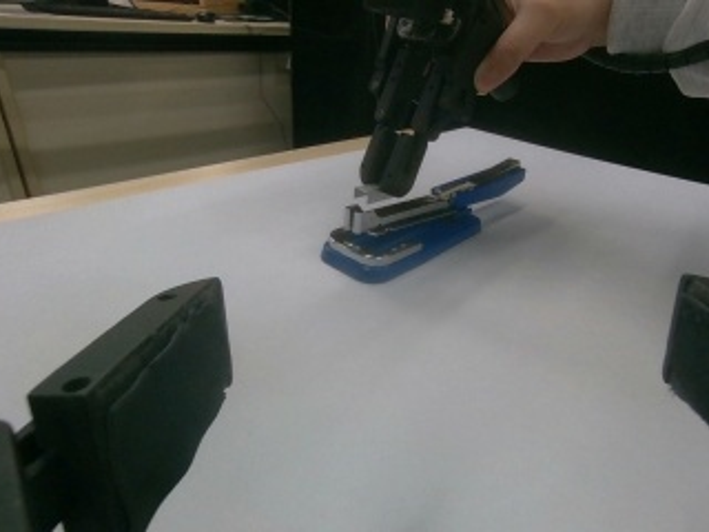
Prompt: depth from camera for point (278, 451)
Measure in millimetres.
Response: 187 millimetres, roughly.

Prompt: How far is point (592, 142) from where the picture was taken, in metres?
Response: Maybe 0.859 metres.

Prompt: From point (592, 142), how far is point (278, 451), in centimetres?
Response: It comes to 87.6 centimetres.

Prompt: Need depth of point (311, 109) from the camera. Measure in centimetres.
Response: It's about 159.6 centimetres away.

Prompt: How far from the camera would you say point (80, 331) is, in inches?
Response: That's 9.8 inches.

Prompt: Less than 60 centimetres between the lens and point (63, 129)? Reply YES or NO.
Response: NO.

